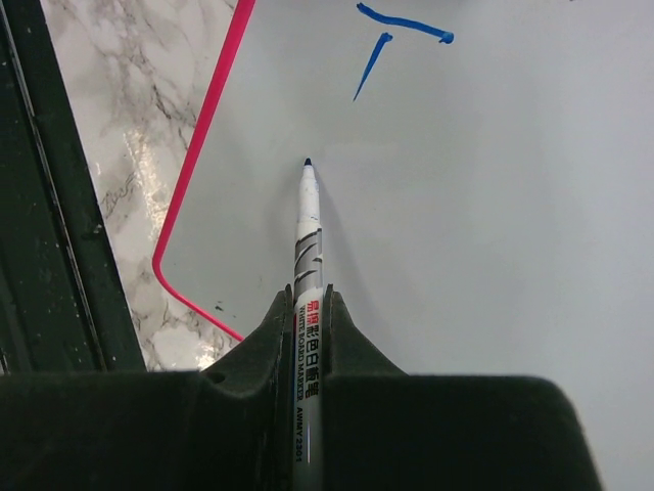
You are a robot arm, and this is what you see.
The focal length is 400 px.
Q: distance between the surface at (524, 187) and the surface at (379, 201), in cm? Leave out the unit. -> 5.9
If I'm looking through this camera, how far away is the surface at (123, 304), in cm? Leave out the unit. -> 31.7
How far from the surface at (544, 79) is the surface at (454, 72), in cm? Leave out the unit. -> 2.9
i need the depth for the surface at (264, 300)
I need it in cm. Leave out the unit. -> 25.1
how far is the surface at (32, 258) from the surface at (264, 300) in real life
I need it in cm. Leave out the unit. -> 19.9
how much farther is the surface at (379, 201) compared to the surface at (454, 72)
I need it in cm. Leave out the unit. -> 4.5
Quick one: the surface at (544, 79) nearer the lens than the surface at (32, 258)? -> Yes.
